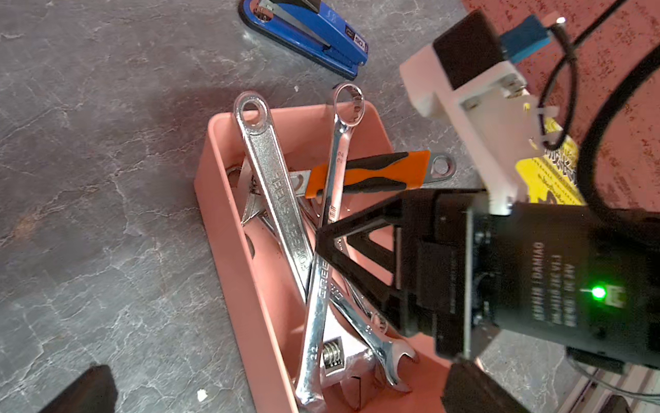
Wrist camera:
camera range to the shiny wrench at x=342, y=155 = 27.2 cm
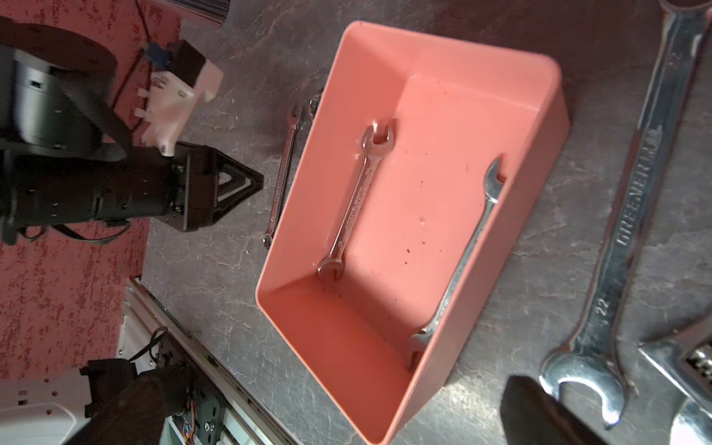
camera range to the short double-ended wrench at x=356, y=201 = 34.8 cm
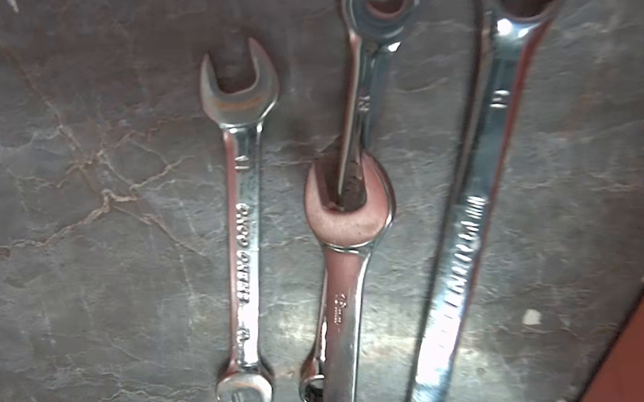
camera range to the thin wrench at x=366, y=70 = 15.7 cm
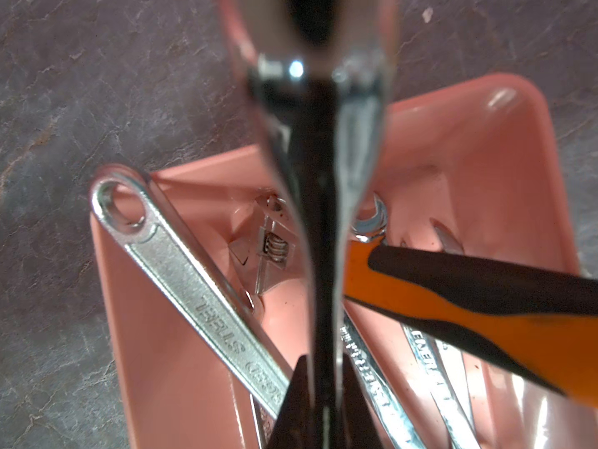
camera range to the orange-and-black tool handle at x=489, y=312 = 7.2 cm
